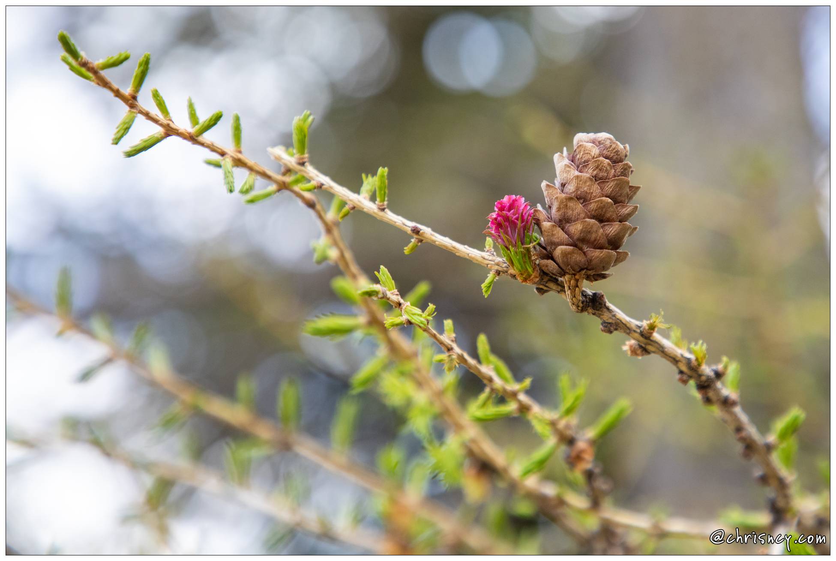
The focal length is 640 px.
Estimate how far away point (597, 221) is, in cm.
11.9
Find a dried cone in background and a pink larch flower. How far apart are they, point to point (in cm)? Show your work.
Dried cone in background: at (586, 212), depth ≈ 11.9 cm
Pink larch flower: at (513, 231), depth ≈ 11.9 cm
Difference in the image plane ≈ 1.4 cm
Depth difference = 11.9 - 11.9 = 0.0 cm
Total distance = √(difference in the image plane² + depth difference²) = √(1.4² + 0.0²) = 1.4 cm
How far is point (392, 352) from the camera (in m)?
0.169
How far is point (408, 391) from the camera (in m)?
0.174
